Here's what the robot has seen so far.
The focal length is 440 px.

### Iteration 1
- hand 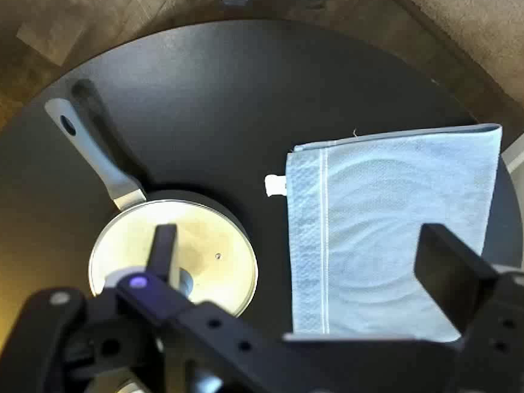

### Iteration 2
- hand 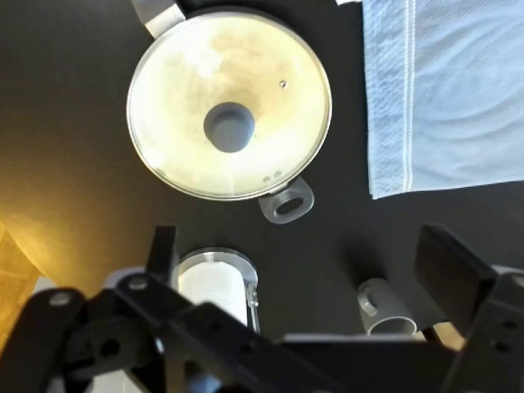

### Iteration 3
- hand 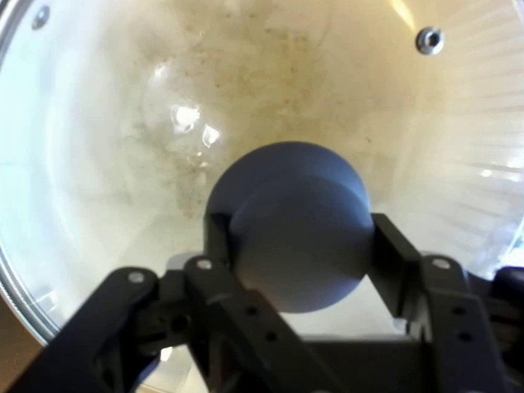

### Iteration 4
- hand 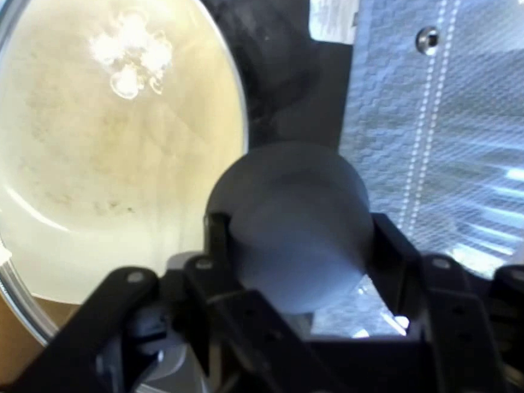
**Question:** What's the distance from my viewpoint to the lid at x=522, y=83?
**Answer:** 13.4 inches.

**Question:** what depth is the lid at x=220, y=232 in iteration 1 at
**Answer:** 27.9 inches.

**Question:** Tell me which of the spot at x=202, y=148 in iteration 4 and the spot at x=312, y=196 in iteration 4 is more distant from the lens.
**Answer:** The spot at x=202, y=148 in iteration 4.

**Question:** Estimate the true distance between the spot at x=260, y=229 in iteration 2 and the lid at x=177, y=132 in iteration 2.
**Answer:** 9.7 inches.

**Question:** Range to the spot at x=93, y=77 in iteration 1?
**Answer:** 24.4 inches.

